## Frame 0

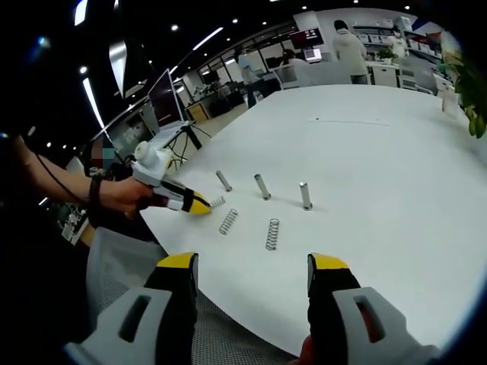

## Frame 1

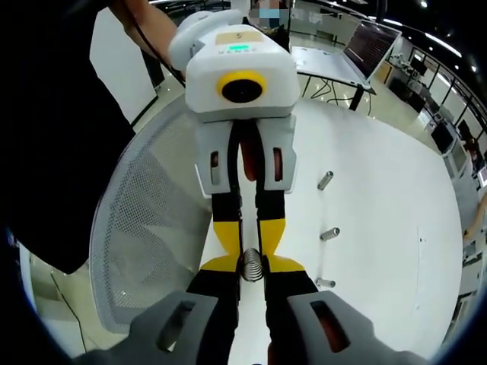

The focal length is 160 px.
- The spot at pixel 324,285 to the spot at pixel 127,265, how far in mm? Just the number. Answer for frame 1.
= 310
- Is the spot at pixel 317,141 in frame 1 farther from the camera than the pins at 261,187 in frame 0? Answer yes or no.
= Yes.
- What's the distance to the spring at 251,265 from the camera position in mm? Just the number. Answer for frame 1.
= 111
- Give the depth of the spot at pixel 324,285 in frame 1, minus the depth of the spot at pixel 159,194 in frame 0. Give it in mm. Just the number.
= -73
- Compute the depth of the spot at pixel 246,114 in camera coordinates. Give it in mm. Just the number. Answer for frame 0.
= 856
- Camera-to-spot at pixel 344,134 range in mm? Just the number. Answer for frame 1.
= 413
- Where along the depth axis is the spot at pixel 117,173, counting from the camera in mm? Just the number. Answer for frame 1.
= 175
